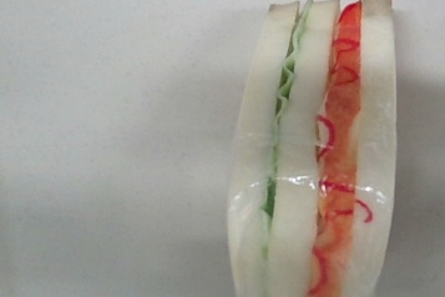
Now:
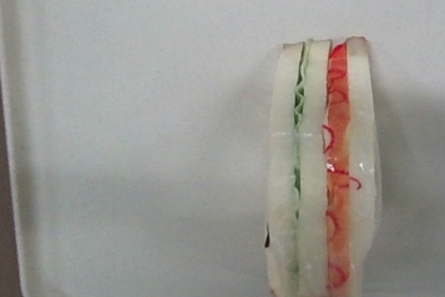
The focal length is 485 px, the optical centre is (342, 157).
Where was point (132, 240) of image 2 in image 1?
out of view
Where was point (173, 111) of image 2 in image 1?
[149, 148]
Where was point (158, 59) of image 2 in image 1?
[126, 84]
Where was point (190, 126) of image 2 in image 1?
[171, 165]
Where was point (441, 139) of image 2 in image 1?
out of view
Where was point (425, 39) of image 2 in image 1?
out of view
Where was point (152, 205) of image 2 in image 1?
[131, 262]
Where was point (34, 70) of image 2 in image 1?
out of view
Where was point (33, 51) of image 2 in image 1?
out of view
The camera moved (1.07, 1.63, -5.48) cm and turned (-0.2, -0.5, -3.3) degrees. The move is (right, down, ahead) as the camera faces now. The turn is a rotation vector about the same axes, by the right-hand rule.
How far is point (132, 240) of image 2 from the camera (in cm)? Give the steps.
Match in image 1: out of view, so can't triangulate
Depth ~ 30.2 cm
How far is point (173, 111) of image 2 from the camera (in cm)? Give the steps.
Match in image 1: (149, 148)
Lens distortion: small
With the camera's turn undone = (149, 148) rotated by (0.2, 0.5, 3.3) degrees = (155, 135)
Shift in y = 135 - 111 = 24 px
Pixels from centre = 135 - 157 = -22 px
Depth = (focal length * move down - pixels from centre * move ahead) / shift = (485 * 1.63 - (-22) * (-5.48)) / 24 = (790.55 - 120.56) / 24 = 669.99 / 24 = 27.9 cm
